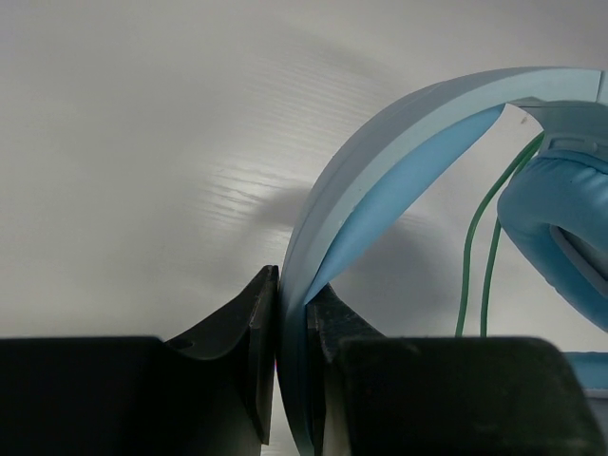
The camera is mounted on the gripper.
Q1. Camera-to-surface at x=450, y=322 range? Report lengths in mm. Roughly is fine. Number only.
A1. 272

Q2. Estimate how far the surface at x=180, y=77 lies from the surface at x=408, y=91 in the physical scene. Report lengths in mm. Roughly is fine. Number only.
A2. 164

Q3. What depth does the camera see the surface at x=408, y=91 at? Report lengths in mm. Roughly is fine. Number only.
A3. 280

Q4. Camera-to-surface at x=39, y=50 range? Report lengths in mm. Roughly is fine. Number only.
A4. 200

